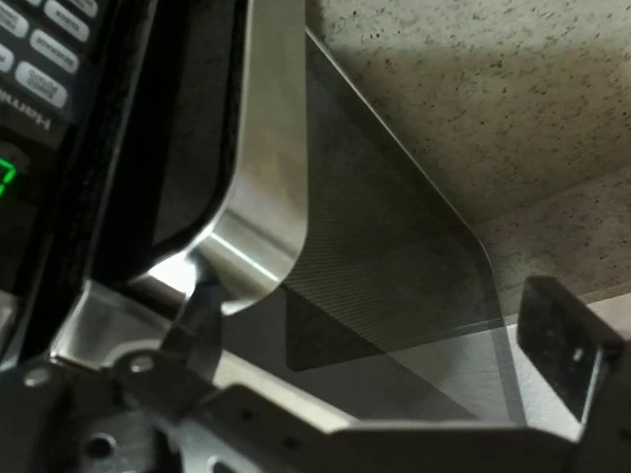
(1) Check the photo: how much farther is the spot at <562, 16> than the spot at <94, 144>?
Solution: roughly 191 millimetres
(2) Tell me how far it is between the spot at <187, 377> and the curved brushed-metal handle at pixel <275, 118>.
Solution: roughly 101 millimetres
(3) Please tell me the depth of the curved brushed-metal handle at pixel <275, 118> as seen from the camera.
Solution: roughly 181 millimetres
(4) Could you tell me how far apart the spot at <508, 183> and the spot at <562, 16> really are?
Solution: roughly 152 millimetres
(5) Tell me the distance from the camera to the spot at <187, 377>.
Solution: roughly 105 millimetres
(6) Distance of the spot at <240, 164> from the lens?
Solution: roughly 157 millimetres
